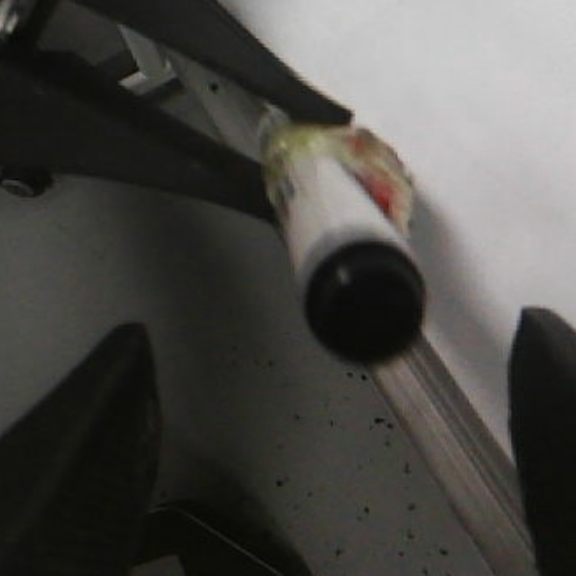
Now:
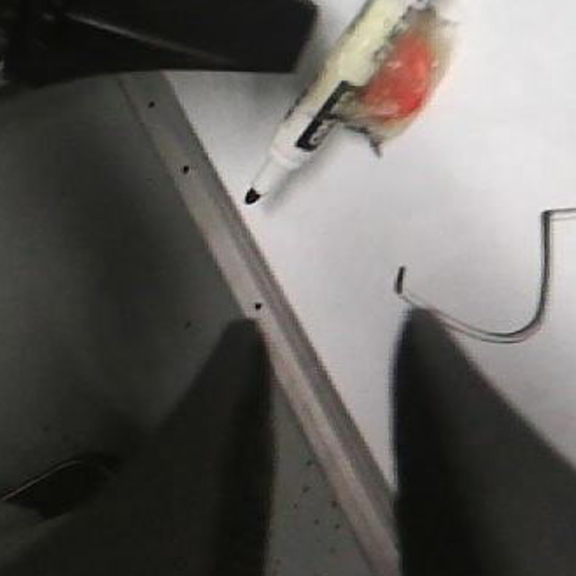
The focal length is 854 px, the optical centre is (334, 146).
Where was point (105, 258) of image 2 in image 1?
[181, 299]
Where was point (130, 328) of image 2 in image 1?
[209, 371]
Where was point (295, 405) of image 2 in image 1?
hidden
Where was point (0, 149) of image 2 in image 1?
[75, 196]
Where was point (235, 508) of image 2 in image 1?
on the gripper
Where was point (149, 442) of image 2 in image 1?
on the gripper
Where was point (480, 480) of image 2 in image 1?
on the gripper
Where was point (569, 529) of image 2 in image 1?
on the gripper
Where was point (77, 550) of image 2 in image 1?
on the gripper
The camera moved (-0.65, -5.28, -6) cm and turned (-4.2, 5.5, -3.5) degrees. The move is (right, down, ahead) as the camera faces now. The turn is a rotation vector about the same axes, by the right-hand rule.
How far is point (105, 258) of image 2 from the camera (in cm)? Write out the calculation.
Same point in image 1: (181, 299)
Lens distortion: small
Without the rotation = (181, 299) rotated by (4.2, -5.5, 3.5) degrees = (89, 226)
Disparity in y = 226 - 258 = -32 px
Pixels from centre = 226 - 146 = 80 px
Depth = (focal length * move down - pixels from centre * move ahead) / disparity = (854 * (-5.28) - 80 * (-6)) / (-32) = (-4509.12 - (-480)) / (-32) = -4029.12 / (-32) = 125.9 cm
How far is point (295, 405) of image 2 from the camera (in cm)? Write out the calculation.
Same point in image 1: hidden, so can't triangulate
Depth by eye: about 29.6 cm
